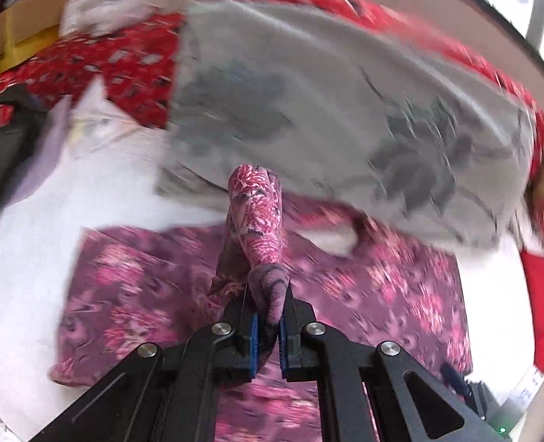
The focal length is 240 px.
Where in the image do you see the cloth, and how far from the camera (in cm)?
(377, 288), 25.0 cm

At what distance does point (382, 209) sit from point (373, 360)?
0.789ft

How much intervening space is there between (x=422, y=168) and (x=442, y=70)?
0.454ft

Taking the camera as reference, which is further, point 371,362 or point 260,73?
point 260,73

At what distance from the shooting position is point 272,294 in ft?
0.297

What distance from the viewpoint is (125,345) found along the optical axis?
0.176 metres

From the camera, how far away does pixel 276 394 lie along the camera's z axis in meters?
0.168

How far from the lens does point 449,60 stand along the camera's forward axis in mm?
206

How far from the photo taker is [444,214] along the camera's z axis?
0.265 m

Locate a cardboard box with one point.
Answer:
(20,28)

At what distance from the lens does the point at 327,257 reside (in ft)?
0.831

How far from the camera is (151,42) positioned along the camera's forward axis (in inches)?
11.82

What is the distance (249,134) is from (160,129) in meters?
0.252

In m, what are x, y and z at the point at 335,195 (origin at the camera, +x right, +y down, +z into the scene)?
(0.073, -0.030, 0.270)

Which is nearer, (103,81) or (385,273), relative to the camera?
(385,273)

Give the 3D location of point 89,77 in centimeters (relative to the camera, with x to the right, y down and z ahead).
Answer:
(-38.5, -30.2, 32.8)

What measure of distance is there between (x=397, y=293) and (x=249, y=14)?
1.243ft

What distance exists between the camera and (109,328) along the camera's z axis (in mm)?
182

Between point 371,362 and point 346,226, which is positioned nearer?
point 371,362
